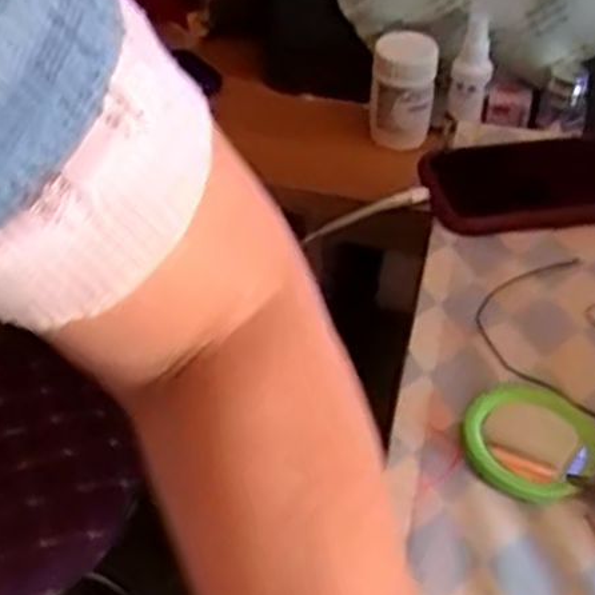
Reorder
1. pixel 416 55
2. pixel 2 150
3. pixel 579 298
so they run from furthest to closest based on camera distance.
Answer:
1. pixel 416 55
2. pixel 579 298
3. pixel 2 150

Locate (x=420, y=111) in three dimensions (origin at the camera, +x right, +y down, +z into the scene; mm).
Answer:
(109, -164, 906)

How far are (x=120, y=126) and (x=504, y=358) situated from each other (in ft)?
1.153

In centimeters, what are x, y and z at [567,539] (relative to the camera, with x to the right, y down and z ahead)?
(12.4, 11.1, 47.1)

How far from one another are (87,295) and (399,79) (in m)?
0.660

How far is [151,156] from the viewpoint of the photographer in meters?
0.264

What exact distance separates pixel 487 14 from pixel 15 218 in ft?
2.404

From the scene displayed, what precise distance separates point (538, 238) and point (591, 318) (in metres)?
0.072

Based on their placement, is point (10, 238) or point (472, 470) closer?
point (10, 238)

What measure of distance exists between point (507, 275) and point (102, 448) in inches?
19.81

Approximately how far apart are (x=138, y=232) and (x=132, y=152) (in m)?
0.021

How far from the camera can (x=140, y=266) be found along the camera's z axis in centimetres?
27.0

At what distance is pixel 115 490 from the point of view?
0.931 m

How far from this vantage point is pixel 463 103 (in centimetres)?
93.0

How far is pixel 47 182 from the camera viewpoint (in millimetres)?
241

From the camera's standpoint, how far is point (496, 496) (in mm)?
488

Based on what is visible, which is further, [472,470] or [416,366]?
[416,366]

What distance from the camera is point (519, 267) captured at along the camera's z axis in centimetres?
62.8

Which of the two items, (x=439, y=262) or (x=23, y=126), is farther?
(x=439, y=262)

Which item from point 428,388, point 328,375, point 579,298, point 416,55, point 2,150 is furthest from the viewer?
point 416,55

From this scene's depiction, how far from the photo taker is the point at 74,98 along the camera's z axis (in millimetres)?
242

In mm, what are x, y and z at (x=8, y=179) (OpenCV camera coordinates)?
(-67, -27, 235)

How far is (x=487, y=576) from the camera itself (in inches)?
17.92
